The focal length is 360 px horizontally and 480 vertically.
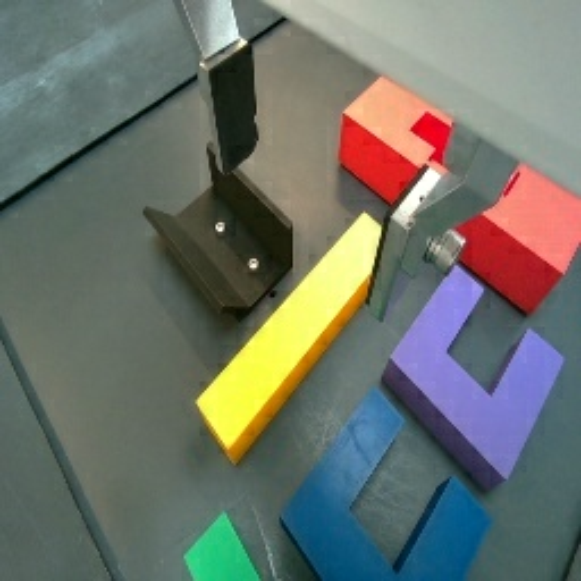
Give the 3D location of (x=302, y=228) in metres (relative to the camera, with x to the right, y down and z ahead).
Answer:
(0.020, -0.049, 0.376)

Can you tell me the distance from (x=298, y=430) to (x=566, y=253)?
0.815ft

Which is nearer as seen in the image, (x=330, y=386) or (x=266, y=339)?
(x=266, y=339)

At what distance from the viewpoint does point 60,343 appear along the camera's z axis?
319 mm

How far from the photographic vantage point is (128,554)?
24.8cm

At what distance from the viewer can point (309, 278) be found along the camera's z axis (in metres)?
0.30

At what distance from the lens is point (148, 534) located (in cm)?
25.4

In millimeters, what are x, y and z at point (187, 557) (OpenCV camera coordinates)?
(-58, 119, 209)

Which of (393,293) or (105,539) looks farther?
(105,539)

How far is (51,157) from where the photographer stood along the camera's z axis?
1.328 ft

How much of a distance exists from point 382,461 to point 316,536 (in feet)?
0.25

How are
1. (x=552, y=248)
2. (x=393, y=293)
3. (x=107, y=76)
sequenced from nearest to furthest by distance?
1. (x=393, y=293)
2. (x=552, y=248)
3. (x=107, y=76)

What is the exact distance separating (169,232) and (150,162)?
12.9cm

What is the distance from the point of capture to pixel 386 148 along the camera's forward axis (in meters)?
0.35

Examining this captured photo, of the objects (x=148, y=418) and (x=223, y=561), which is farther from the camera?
(x=148, y=418)

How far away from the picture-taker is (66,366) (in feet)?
1.02

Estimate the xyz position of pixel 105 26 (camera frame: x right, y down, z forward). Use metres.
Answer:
(-0.219, -0.243, 0.430)

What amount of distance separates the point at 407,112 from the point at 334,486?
29.2 centimetres

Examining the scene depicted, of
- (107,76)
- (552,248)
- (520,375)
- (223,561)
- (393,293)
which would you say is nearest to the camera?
(393,293)

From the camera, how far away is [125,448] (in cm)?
28.0

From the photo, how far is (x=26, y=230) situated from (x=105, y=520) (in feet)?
0.85

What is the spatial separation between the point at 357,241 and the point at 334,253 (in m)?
0.02

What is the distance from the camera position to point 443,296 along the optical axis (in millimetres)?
304
